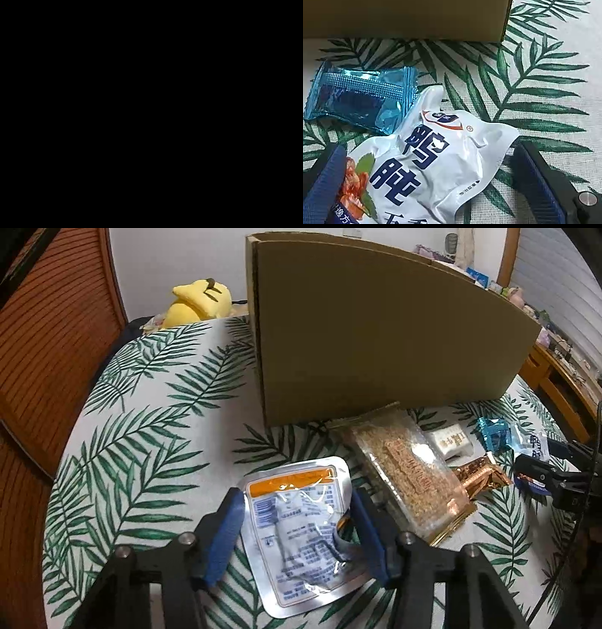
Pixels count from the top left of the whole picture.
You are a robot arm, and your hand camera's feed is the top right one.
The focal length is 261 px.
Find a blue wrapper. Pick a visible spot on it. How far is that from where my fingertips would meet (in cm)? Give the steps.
Where the fingertips would meet: at (431, 150), depth ≈ 12.9 cm
Blue wrapper: at (362, 98), depth ≈ 13.1 cm
Forward = object depth - fingertip depth = 13.1 - 12.9 = 0.2 cm
Right of the fingertips ≈ -3.5 cm
Down from the fingertips ≈ -2.6 cm
Straight-line distance = √(forward² + right² + down²) = √(0.2² + (-3.5)² + (-2.6)²) = 4.4 cm
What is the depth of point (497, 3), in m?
0.142
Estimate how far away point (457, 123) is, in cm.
11.5
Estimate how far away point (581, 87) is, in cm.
14.4
